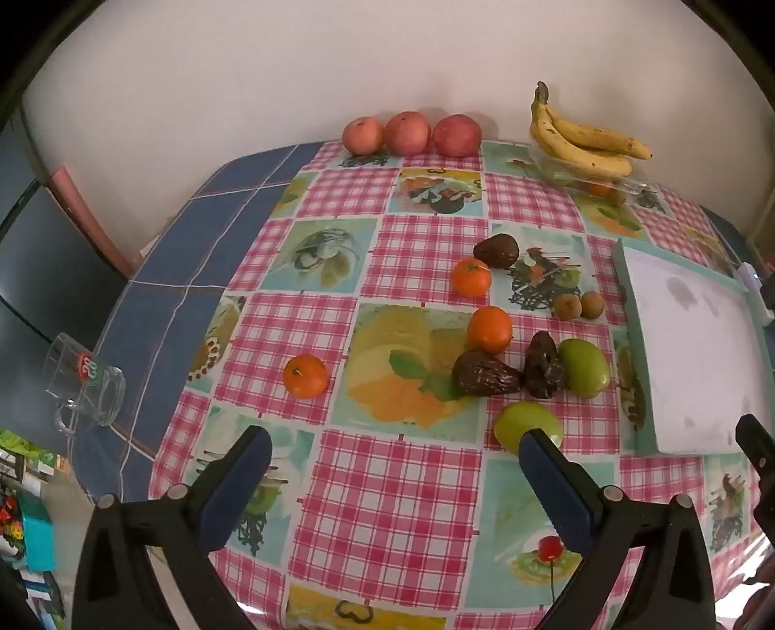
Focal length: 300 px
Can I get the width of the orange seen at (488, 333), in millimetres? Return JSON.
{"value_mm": 36}
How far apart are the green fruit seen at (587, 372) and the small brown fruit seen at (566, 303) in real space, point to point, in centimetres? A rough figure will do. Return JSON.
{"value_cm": 7}
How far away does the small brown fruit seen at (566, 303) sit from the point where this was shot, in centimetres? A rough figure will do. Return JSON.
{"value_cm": 23}
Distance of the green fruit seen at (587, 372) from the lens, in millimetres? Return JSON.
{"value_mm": 189}
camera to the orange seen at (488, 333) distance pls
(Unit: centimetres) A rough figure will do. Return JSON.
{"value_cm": 21}
